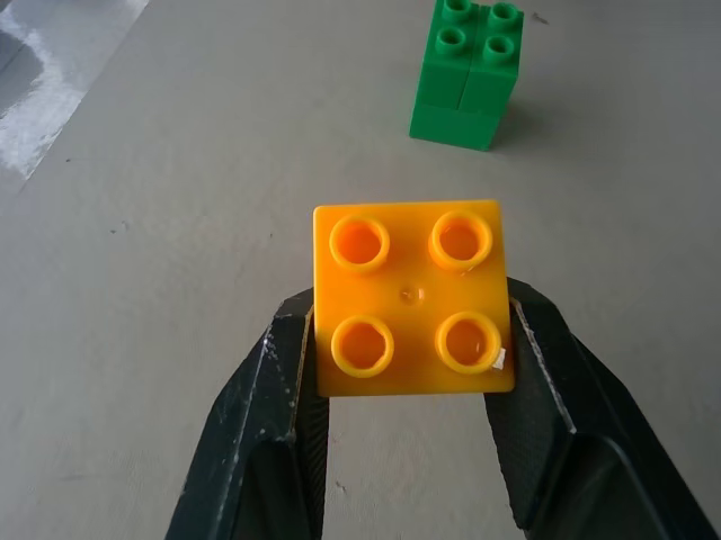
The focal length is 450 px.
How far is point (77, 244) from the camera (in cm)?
14.4
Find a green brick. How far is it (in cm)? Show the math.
Position in the image: (454, 25)
Opposite edges: (425, 47), (471, 57)
Size in the image = √((471 - 425)² + (57 - 47)²) = 47 px
Physical size ≈ 1.5 cm
Depth = focal length · physical size / size in the image = 450 · 1.5 / 47 = 14.4 cm
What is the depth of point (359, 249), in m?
0.08
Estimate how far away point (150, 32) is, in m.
0.18
